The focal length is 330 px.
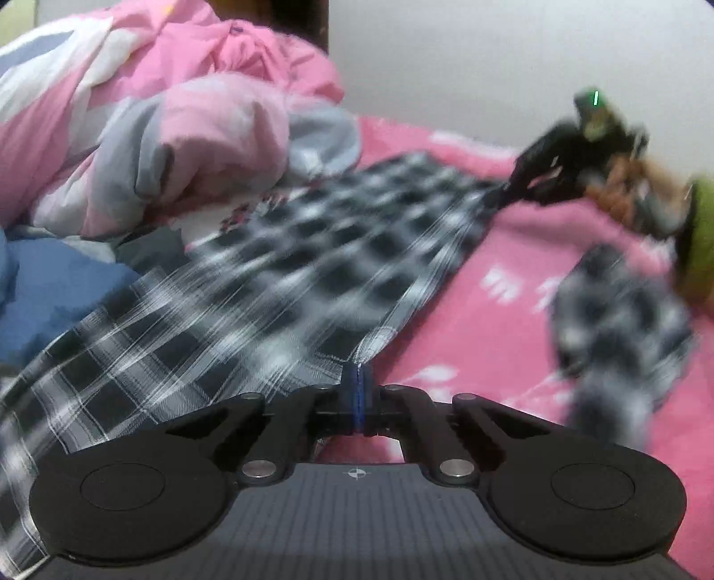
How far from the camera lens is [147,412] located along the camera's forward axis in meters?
0.160

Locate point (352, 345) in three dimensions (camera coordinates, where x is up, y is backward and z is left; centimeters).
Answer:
(-3.3, -20.8, 0.4)

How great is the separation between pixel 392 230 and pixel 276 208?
0.132 m

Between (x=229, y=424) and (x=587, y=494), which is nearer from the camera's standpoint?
(x=587, y=494)

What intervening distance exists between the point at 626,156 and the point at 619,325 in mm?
194

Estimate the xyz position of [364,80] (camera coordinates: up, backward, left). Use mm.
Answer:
(1160, -1561, -31)

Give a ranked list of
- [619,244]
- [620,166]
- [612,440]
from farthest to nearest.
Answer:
[619,244] → [620,166] → [612,440]

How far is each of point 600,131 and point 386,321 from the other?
28.4 centimetres

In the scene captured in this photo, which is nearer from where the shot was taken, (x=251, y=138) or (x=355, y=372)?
(x=355, y=372)

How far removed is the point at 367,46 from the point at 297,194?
62.52 inches

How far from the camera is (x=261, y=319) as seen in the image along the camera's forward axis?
22.3 cm

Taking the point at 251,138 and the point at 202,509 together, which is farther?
the point at 251,138

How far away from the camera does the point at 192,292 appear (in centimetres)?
24.2

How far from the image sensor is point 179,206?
0.338 meters

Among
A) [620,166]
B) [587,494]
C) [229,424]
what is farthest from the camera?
[620,166]

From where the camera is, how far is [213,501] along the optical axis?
4.8 centimetres

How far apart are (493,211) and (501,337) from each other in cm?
20.8

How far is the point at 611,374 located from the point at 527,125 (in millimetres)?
1392

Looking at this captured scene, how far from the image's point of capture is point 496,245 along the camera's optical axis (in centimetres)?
31.4

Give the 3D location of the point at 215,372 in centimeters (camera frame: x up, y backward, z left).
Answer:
(-4.7, -18.6, 8.6)

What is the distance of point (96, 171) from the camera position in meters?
0.253

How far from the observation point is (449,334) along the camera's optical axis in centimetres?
21.5

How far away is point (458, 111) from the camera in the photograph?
1.337 metres
